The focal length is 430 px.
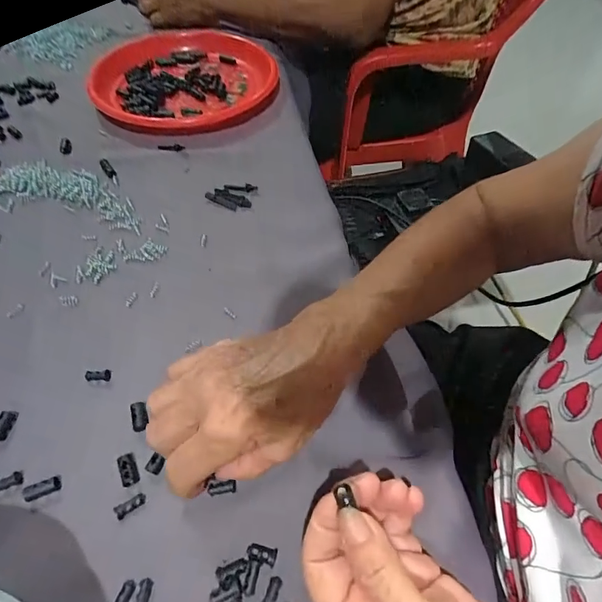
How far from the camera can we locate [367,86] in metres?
0.653

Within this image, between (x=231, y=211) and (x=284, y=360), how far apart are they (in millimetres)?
230

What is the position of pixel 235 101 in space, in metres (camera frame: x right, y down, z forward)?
(-0.079, -0.242, 0.527)

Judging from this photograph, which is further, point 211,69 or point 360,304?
point 211,69

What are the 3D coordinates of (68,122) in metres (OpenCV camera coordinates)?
(-0.272, -0.209, 0.509)

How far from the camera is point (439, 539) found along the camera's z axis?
0.248m

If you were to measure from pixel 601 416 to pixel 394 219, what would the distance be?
1.371 feet

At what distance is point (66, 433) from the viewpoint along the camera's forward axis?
29.0cm

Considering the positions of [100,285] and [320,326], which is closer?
[320,326]

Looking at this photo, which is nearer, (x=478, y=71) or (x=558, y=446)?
(x=558, y=446)

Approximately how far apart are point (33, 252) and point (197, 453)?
27.1 cm

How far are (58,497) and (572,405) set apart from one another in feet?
1.010

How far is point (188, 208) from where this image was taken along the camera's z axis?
1.379 feet

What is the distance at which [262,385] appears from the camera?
0.730ft

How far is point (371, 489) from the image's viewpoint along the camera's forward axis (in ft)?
0.732

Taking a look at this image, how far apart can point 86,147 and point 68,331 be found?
0.241 meters

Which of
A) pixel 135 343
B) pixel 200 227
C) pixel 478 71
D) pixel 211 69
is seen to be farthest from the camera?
pixel 478 71

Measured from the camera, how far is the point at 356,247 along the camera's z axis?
0.602m

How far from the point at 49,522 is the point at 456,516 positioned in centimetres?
24.2

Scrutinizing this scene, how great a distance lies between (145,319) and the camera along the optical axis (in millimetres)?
343

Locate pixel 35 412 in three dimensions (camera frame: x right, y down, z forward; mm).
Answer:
(-182, 77, 298)

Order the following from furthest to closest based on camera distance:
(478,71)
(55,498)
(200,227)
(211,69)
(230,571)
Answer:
(478,71) → (211,69) → (200,227) → (55,498) → (230,571)

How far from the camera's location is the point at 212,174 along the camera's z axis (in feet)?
1.427
